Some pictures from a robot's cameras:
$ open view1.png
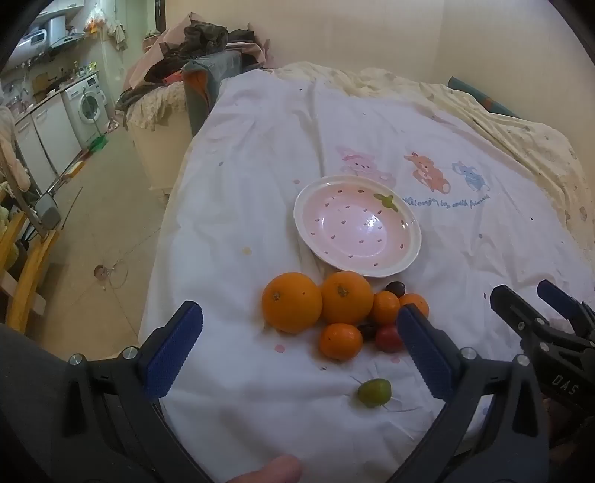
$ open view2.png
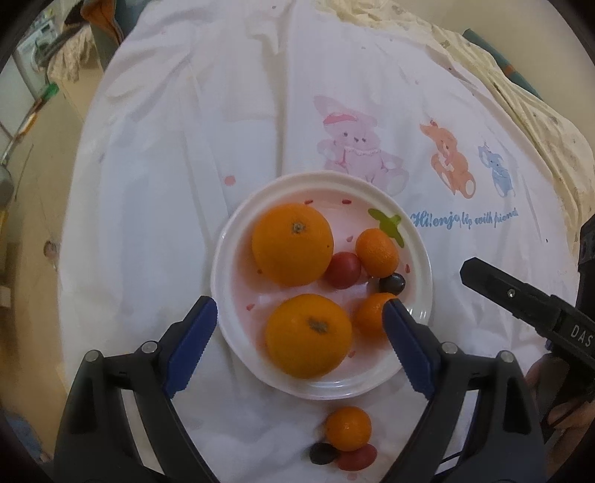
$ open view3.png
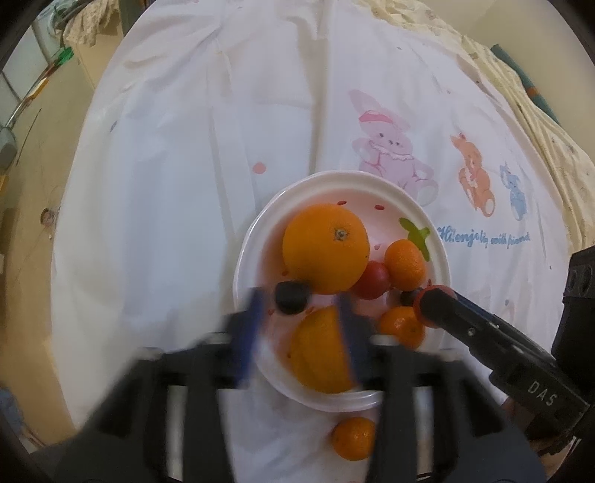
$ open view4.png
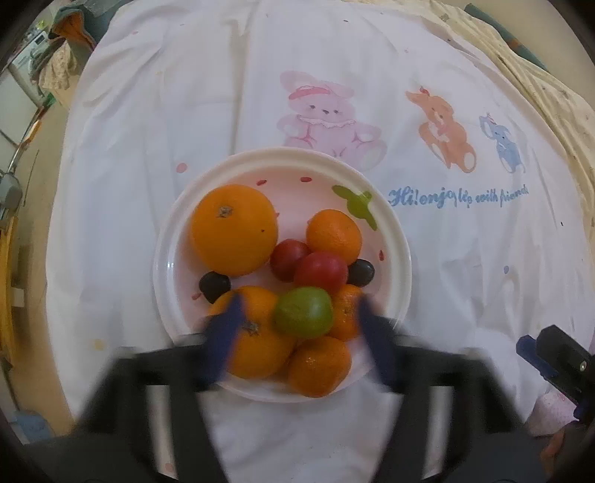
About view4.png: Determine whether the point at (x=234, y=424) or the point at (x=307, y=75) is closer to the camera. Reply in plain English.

In the depth comparison of the point at (x=234, y=424) and the point at (x=307, y=75), the closer one is the point at (x=234, y=424).

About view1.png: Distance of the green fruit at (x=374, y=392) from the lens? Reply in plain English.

The green fruit at (x=374, y=392) is at a depth of 16.6 cm.

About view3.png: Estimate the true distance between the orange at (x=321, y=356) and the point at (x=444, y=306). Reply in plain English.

The orange at (x=321, y=356) and the point at (x=444, y=306) sit about 7.9 cm from each other.

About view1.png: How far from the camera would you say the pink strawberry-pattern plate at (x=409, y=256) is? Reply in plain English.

The distance between the lens and the pink strawberry-pattern plate at (x=409, y=256) is 29.4 cm.

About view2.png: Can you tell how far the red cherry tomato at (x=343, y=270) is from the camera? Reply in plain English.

From where the picture was taken, the red cherry tomato at (x=343, y=270) is about 18.4 cm away.

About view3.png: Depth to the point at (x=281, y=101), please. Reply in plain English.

The range from the camera to the point at (x=281, y=101) is 20.0 cm.

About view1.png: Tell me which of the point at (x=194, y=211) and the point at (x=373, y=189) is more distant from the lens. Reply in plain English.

Between the point at (x=194, y=211) and the point at (x=373, y=189), the more distant from the lens is the point at (x=373, y=189).

